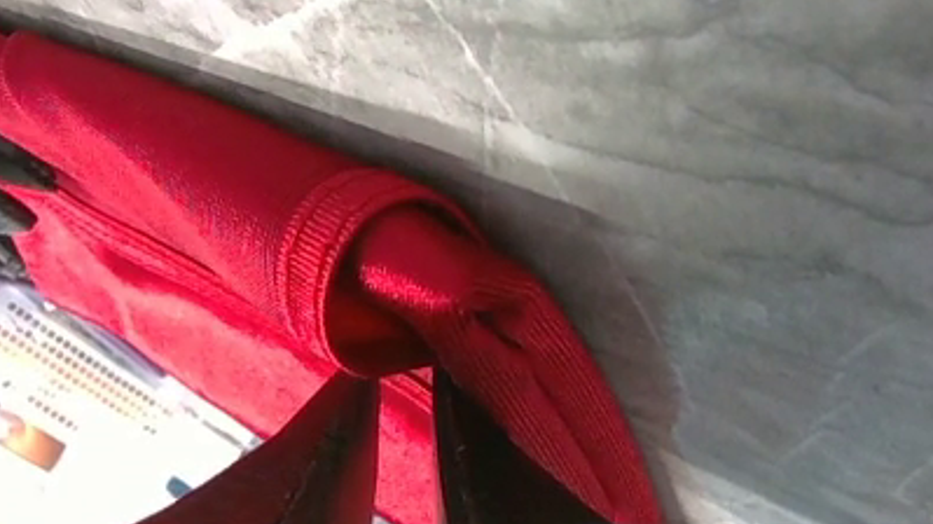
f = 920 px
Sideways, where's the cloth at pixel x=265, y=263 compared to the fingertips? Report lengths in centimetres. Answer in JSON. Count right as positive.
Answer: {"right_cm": -1.3}
